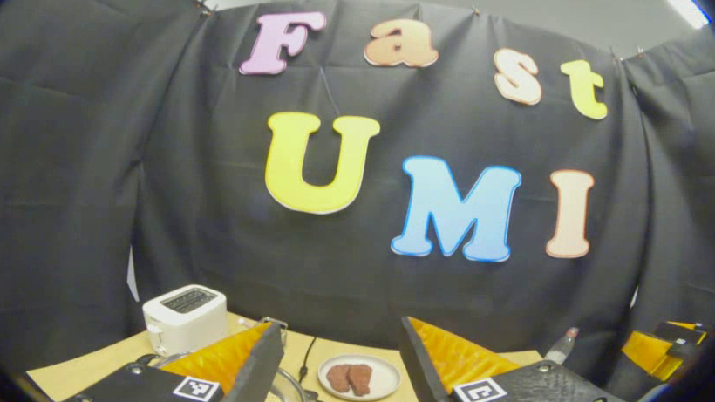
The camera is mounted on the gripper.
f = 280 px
[request] Which of the surface at (367, 374) and the surface at (349, 111) is the camera farther from?
[reply] The surface at (349, 111)
[request] For the log: distance between the surface at (349, 111) and the surface at (367, 374)?
[reply] 845 mm
[request] How far off is the surface at (163, 293) from the surface at (507, 93)?
[reply] 1500 mm
[request] How far do you reckon the surface at (140, 225) is from the surface at (407, 14)?
[reply] 1373 mm
[request] In this picture, how far from the camera is the surface at (507, 93)?
[reply] 752 mm
[request] What distance is the surface at (407, 14) from the camera at?
[reply] 789 mm
